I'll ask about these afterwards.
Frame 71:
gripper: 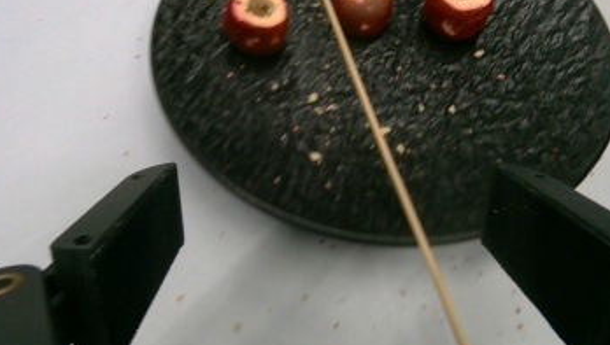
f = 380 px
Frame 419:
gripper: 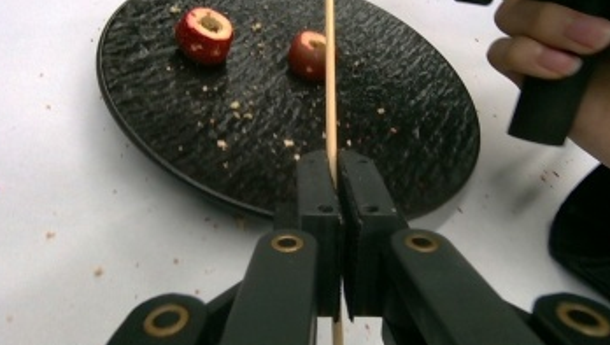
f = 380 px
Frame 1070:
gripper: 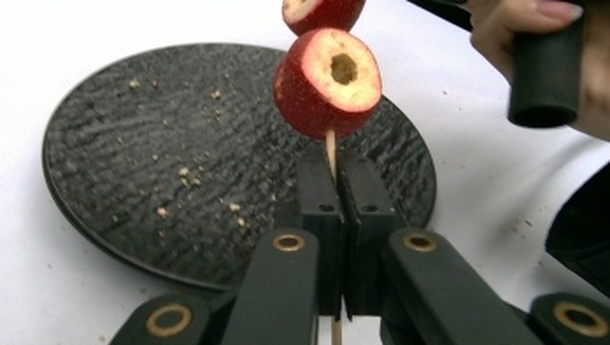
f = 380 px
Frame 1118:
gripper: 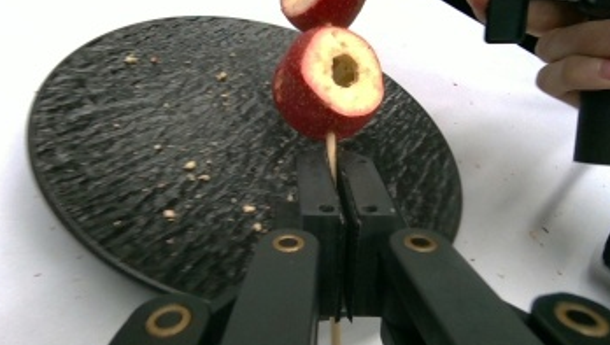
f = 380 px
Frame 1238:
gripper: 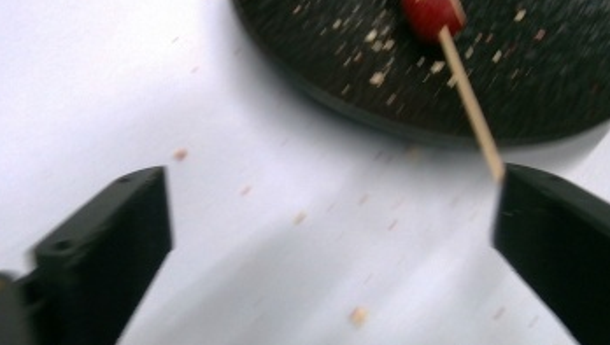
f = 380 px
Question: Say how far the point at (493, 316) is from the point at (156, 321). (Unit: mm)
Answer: 116 millimetres

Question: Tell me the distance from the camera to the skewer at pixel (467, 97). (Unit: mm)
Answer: 164 millimetres

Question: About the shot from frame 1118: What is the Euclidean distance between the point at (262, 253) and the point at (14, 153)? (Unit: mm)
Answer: 155 millimetres

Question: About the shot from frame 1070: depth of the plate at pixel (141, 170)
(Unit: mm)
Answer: 186 millimetres

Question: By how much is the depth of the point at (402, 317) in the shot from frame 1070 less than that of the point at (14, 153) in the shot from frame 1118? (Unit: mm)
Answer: 92 millimetres

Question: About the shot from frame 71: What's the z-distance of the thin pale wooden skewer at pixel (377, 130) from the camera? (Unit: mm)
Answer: 162 millimetres

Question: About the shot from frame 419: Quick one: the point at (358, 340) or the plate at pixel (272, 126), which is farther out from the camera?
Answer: the plate at pixel (272, 126)

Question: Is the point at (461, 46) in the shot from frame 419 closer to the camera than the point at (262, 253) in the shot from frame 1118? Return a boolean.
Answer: false

